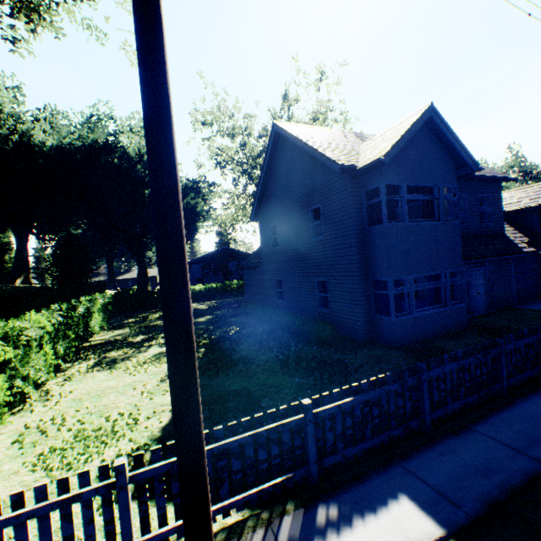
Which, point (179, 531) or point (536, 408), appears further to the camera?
point (536, 408)

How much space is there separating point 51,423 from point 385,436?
7.68 metres

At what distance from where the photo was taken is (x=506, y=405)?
5582mm

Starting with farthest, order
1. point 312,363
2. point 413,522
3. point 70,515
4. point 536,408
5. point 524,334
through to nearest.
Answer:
point 312,363, point 524,334, point 536,408, point 413,522, point 70,515

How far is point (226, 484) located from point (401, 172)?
10.8 meters

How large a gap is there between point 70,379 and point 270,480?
28.7 ft

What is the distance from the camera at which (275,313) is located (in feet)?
52.1

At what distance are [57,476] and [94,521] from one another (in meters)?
2.61

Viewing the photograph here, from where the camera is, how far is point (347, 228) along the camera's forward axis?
434 inches

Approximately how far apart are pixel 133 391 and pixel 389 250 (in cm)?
967

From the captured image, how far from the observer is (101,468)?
122 inches

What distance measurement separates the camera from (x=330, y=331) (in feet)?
36.9

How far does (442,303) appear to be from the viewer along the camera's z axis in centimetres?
1157

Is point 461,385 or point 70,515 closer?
point 70,515

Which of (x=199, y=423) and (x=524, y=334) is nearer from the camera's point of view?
(x=199, y=423)

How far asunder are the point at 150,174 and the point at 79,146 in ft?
133

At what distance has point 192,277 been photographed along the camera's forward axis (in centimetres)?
3634

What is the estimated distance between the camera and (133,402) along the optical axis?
7.42m

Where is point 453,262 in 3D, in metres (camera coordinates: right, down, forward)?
(7.61, -0.33, 11.25)

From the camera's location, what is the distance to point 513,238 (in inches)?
562

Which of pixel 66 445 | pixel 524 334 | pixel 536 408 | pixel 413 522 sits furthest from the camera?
pixel 524 334

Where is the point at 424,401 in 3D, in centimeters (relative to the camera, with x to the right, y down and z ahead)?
(287, 245, 504)

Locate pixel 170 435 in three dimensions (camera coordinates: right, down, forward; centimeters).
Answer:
(-212, 349, 572)
